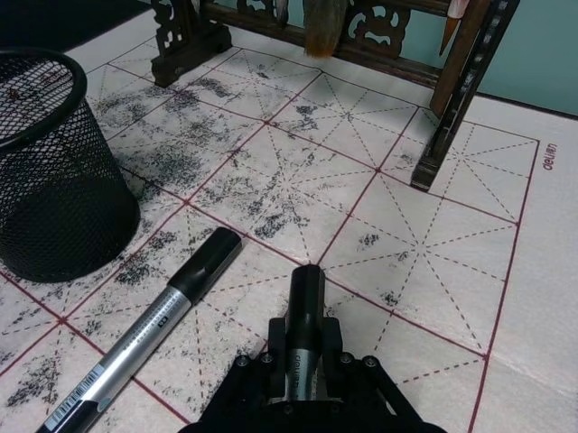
Who is nearer to the camera, the point at [183, 353] or the point at [283, 218]?

the point at [183, 353]

is the point at [123, 254] further away than 10 in from cam

no

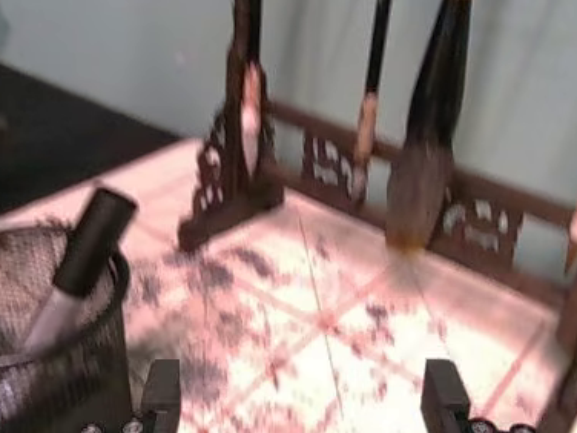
Who is nearer to the camera, the point at [301, 343] or the point at [151, 56]?

the point at [301, 343]

is the point at [280, 407] further away than 6 in from cam

yes

